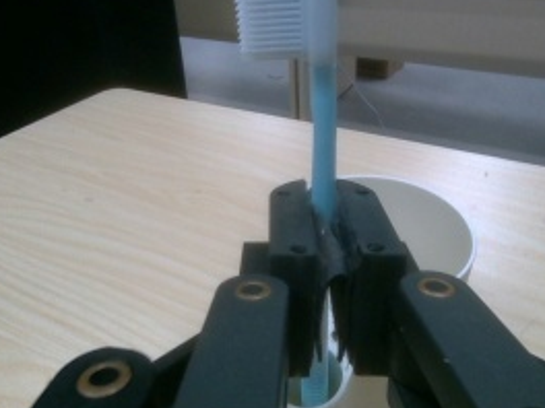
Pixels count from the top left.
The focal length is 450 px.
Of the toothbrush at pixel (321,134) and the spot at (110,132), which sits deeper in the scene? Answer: The spot at (110,132)
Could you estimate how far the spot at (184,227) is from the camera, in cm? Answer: 33.4 cm
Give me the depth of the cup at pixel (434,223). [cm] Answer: 18.9 cm
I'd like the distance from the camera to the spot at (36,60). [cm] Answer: 109.4 cm
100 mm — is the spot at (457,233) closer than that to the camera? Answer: Nope
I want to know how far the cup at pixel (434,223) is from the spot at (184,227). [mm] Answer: 198 mm
